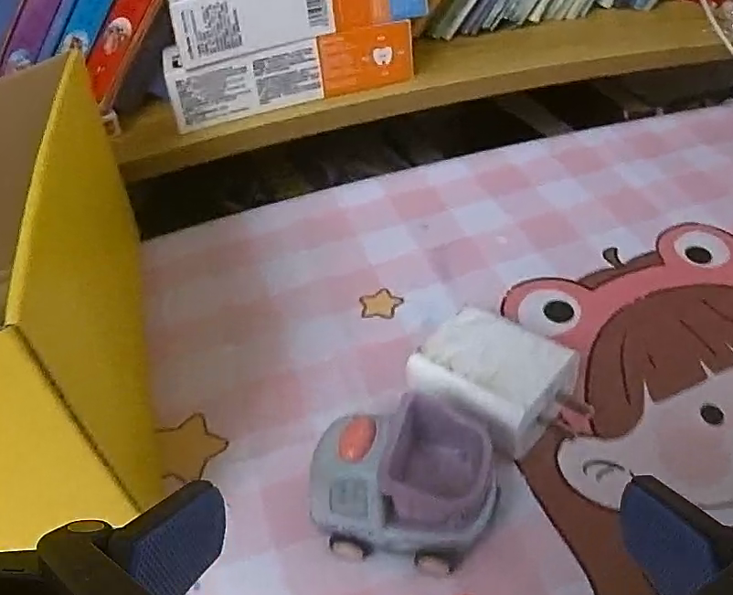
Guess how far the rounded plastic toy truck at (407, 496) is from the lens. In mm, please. 192 mm
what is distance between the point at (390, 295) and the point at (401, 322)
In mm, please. 19 mm
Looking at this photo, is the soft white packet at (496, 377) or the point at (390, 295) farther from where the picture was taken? the point at (390, 295)
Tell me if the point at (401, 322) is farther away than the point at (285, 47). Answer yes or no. no
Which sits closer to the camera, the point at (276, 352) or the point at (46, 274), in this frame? the point at (46, 274)
